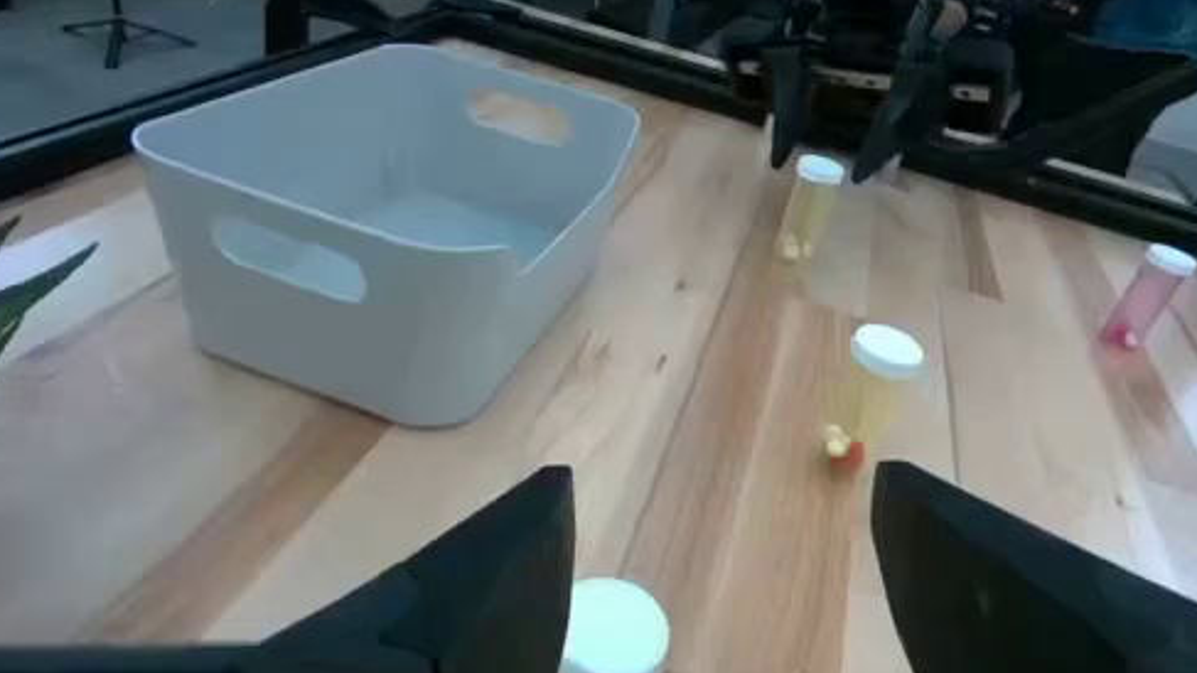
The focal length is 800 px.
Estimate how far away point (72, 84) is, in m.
2.51
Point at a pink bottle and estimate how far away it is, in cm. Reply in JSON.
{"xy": [1171, 266], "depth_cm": 47.0}
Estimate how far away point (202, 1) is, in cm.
344.4
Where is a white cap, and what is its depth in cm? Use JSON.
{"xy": [886, 350], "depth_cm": 31.2}
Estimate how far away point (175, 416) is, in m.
0.28
